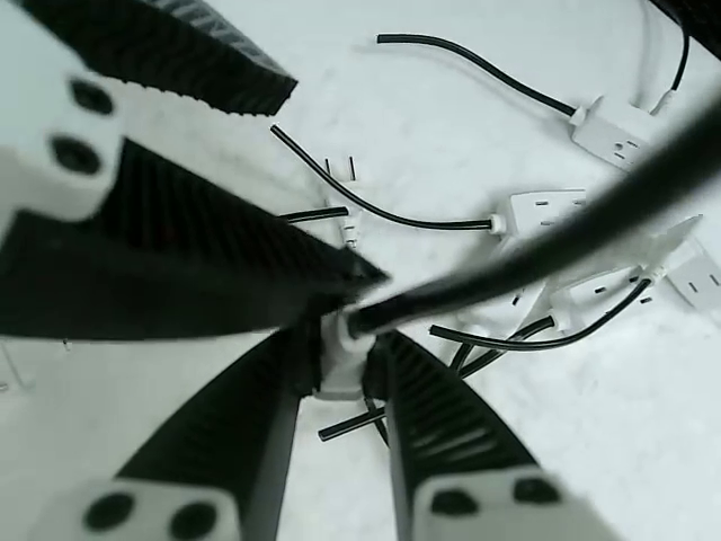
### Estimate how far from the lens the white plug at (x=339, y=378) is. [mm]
124

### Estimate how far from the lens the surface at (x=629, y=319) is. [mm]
277

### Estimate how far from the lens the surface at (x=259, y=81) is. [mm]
109

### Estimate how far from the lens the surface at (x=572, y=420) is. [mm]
249

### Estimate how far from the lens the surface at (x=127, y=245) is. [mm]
59

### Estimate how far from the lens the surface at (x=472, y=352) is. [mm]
251

